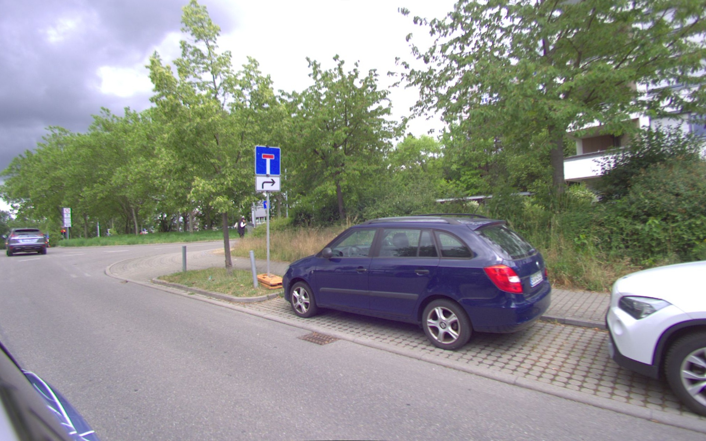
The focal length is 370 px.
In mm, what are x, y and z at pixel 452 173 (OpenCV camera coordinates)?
(15350, -6528, 53955)

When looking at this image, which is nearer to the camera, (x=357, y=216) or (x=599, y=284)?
(x=599, y=284)

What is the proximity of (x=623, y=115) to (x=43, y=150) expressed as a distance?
66232 mm

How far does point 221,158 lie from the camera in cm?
892

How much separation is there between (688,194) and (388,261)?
570cm

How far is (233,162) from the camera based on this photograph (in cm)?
896

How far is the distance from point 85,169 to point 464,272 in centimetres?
4922

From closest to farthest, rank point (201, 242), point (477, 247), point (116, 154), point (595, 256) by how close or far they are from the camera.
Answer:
point (477, 247) < point (595, 256) < point (201, 242) < point (116, 154)

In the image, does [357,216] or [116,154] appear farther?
[116,154]

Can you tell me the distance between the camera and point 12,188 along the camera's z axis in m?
47.3

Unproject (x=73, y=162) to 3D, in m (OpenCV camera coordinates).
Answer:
(-28.28, -5.71, 37.88)

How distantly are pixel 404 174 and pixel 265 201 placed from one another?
6.23 m

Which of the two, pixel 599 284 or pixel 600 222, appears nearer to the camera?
pixel 599 284

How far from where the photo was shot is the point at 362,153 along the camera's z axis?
1279 cm

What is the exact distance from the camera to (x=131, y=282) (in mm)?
10899

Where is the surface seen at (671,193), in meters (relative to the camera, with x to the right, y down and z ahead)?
(5.74, -0.44, 6.49)

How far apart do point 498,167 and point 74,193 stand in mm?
57020

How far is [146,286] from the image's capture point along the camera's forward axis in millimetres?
10024

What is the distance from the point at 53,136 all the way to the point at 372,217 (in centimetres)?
4889

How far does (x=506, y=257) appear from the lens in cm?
397

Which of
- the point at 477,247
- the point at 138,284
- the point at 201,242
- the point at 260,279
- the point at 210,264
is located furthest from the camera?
the point at 201,242

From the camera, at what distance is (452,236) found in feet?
14.2

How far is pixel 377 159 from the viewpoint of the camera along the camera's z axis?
12768mm
